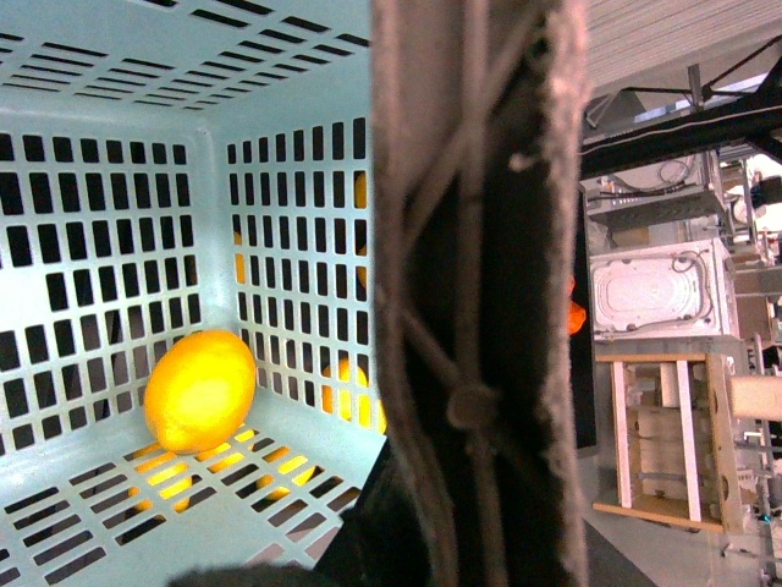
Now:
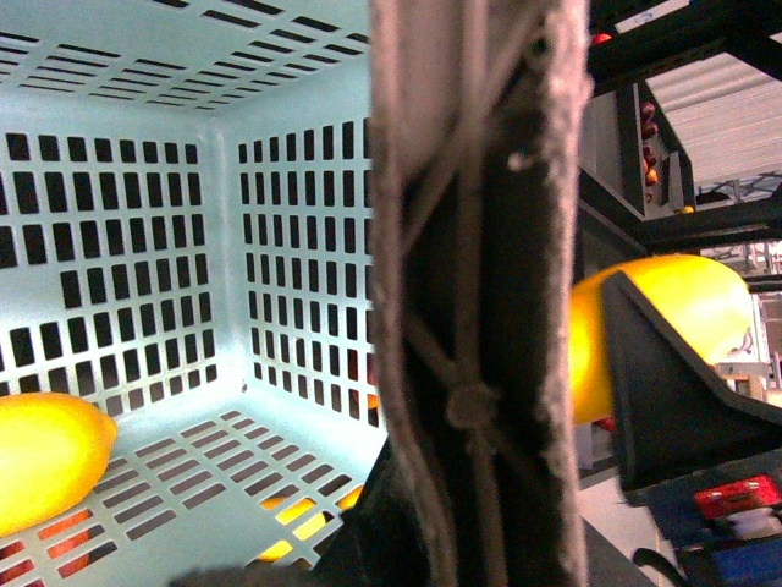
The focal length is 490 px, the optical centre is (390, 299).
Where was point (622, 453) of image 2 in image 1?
moved
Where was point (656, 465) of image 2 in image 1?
moved
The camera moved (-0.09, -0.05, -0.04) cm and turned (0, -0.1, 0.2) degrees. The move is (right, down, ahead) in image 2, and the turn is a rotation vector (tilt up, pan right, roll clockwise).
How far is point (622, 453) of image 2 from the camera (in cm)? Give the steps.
In image 1: it moved, so can't triangulate
Depth by eye ≈ 16.1 cm
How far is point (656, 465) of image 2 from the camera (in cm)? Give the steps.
In image 1: it moved, so can't triangulate
Depth by eye ≈ 15.8 cm
